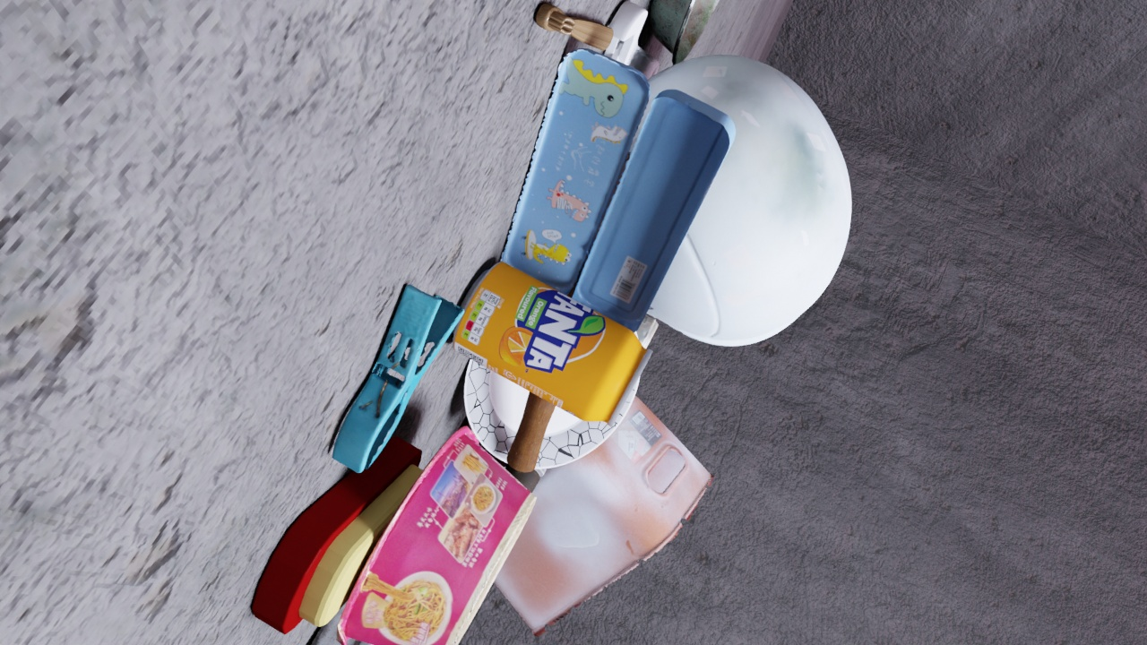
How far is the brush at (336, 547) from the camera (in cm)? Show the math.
Edge pixels: (394, 437), (279, 631)
Real span across the line of sight: about 15.8 cm
Span in the image = sqrt((394 - 279)^2 + (631 - 437)^2) = 226 px
Focal length: about 820 px
Distance from the camera = focal length * real span / span in the image = 820 * 15.8 / 226 = 57.3 cm
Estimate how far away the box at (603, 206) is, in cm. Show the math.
Edge pixels: (679, 91), (574, 299)
Real span across the line of sight: about 16.9 cm
Span in the image = sqrt((679 - 574)^2 + (299 - 91)^2) = 233 px
Distance from the camera = focal length * real span / span in the image = 820 * 16.9 / 233 = 59.5 cm
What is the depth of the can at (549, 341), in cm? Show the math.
Edge pixels: (467, 296), (628, 384)
Real span across the line of sight: about 14.2 cm
Span in the image = sqrt((628 - 467)^2 + (384 - 296)^2) = 183 px
Distance from the camera = focal length * real span / span in the image = 820 * 14.2 / 183 = 63.6 cm
